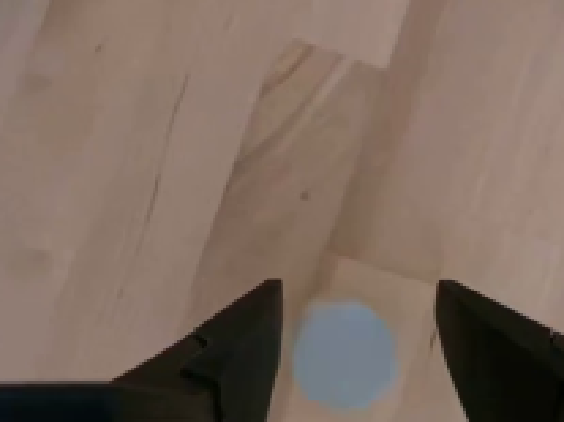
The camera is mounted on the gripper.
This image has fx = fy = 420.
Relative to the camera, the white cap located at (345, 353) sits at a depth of 6 in.
